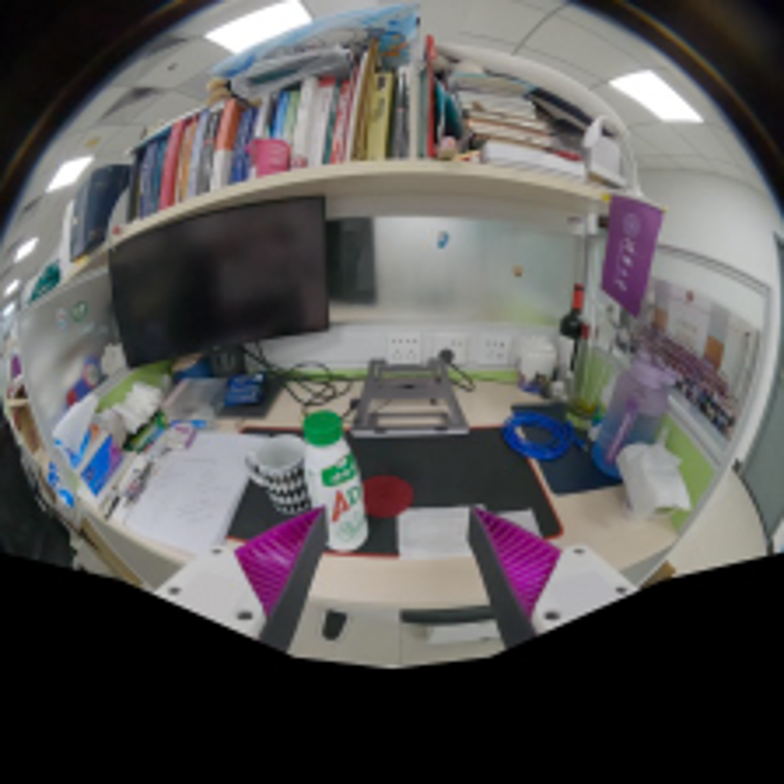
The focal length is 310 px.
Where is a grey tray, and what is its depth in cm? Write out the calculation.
Pixel: (397, 397)
Opposite edges: (362, 397), (453, 397)
Size in pixels = 453 − 362 = 91 px
True size ≈ 18.4 cm
Depth = focal length × true size ÷ size in pixels = 310 × 18.4 ÷ 91 = 62.7 cm
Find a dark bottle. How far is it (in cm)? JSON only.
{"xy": [575, 334], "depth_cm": 59.2}
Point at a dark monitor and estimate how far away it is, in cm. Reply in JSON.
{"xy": [239, 274], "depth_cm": 54.6}
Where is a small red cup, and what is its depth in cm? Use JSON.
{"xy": [386, 505], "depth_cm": 38.3}
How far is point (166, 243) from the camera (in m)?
0.444
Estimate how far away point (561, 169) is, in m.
0.335
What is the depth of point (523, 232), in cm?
61.3
